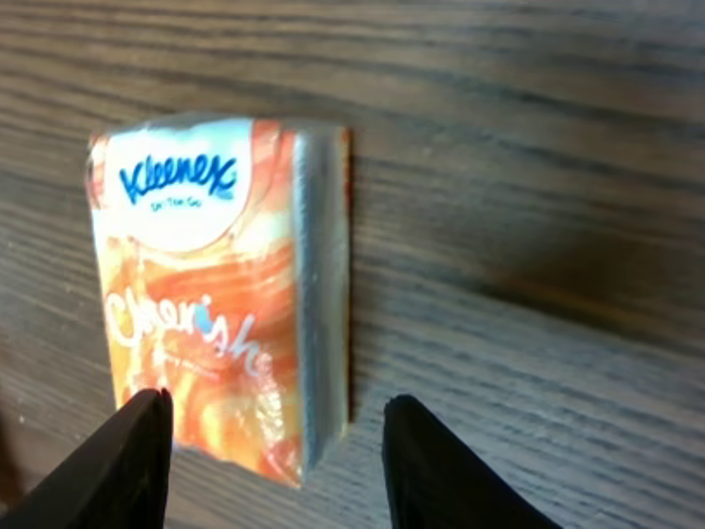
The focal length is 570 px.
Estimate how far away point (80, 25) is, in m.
0.149
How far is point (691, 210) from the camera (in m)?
0.097
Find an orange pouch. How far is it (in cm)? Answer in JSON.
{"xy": [219, 191], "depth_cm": 10.8}
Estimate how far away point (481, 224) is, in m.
0.114
